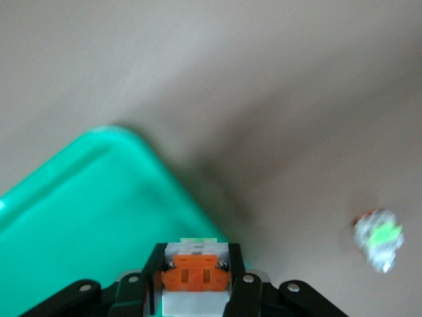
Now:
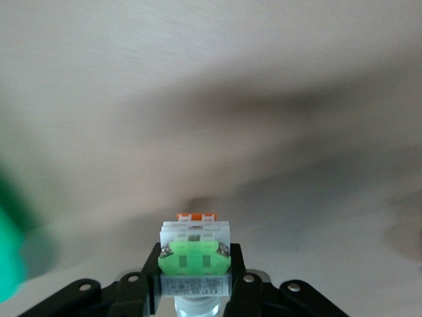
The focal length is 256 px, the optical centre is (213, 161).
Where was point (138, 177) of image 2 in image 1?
[310, 218]
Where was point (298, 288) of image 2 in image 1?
on the gripper
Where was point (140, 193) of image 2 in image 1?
[311, 227]
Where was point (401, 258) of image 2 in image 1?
out of view
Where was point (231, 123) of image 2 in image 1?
[359, 173]
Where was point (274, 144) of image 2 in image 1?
[384, 177]
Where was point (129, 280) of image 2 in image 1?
on the gripper
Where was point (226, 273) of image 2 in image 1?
moved
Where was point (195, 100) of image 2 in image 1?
[339, 167]
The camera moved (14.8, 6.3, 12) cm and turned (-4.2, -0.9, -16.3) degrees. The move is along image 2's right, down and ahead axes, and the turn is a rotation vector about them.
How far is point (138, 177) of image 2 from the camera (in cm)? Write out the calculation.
Match in image 1: (310, 218)
Lens distortion: small
With the camera's turn undone = (310, 218) rotated by (4.2, 0.9, 16.3) degrees = (296, 224)
Parallax in x = 296 - 138 = 158 px
Pixels from centre = 296 - 213 = 83 px
Depth = (focal length * move right - pixels from centre * move ahead) / parallax = (256 * 14.8 - 83 * 12) / 158 = (3788.8 - 996) / 158 = 2792.8 / 158 = 17.7 cm
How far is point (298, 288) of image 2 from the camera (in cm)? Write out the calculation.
Match in image 1: it moves with the camera, so can't triangulate
Depth by eye ~ 10.6 cm
